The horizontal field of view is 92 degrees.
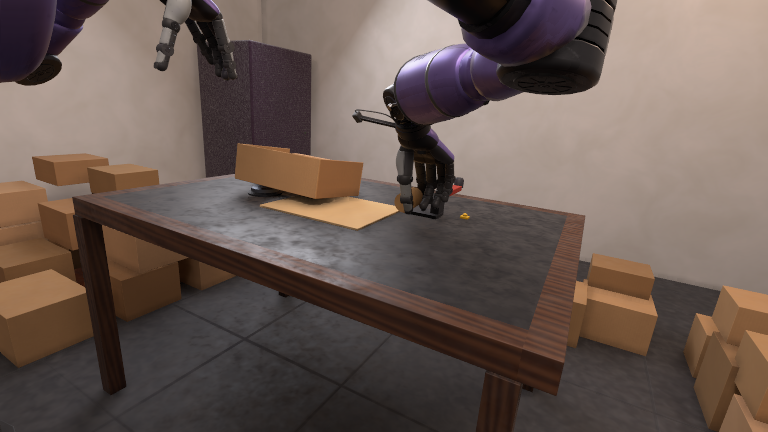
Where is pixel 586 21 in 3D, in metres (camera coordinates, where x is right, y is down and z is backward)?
(0.209, -0.200, -0.385)

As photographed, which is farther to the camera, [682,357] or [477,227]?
[682,357]

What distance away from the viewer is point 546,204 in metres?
3.035

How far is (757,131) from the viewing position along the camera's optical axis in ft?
7.674

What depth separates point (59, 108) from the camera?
268.5cm

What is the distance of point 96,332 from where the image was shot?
1.309 m

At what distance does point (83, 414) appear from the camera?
1281 mm

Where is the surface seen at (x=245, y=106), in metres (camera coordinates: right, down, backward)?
(-1.215, -0.961, -3.276)

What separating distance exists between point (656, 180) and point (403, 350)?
2233mm

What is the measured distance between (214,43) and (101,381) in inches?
52.28

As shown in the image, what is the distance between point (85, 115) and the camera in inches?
111.36

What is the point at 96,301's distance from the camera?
4.149 feet

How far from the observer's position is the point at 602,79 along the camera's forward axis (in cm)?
267.4

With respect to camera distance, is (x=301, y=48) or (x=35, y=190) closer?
(x=35, y=190)

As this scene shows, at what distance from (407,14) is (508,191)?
1.773 m

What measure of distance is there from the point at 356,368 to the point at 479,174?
7.090 ft

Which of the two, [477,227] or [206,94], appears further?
[206,94]

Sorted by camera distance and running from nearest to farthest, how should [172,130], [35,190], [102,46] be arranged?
[35,190] < [102,46] < [172,130]

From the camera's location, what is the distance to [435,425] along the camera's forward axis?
4.367 feet

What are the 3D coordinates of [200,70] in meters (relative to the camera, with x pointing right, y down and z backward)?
(-1.700, -1.348, -3.458)

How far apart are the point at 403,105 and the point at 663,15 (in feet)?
8.782

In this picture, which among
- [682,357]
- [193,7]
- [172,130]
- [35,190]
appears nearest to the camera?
[193,7]

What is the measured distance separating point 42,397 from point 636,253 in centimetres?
346.4
